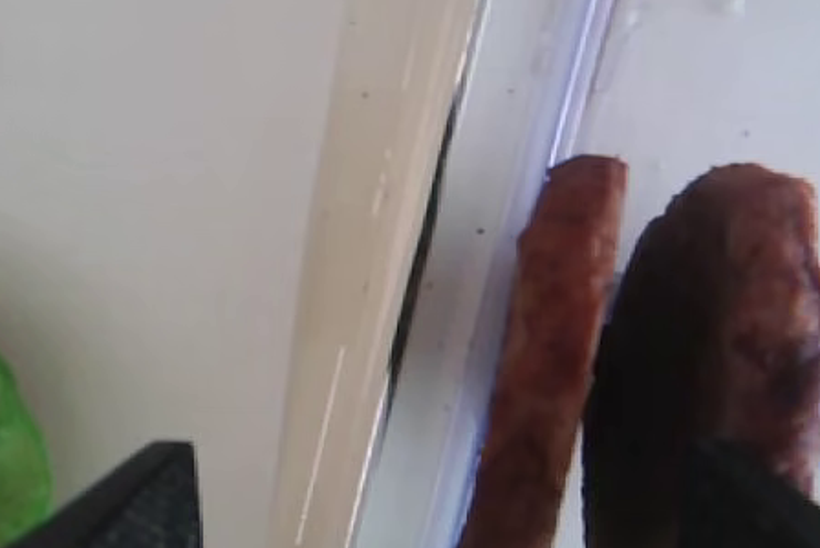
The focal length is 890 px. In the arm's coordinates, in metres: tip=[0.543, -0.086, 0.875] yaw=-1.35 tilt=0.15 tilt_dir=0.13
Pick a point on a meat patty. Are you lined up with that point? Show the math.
Meat patty: pixel (570, 239)
Where the gripper would land: (432, 332)
Offset right in the image ≈ 0.018 m
Offset up in the image ≈ 0.035 m
Image right, in the arm's axes = (cos(yaw), sin(yaw)) = (cos(-1.35), sin(-1.35)) = (0.219, -0.976)
Image up, in the arm's axes = (-sin(yaw), cos(yaw)) = (0.976, 0.219)
Move = offset right × image right + offset up × image up = 0.018 × (0.219, -0.976) + 0.035 × (0.976, 0.219) = (0.038, -0.010) m
Goal = tip + move = (0.543, -0.086) + (0.038, -0.010) = (0.581, -0.096) m
Length of the move = √(0.038² + (-0.010)²) = 0.039 m
Lined up (within 0.02 m)? 0.039 ≥ 0.02, so no
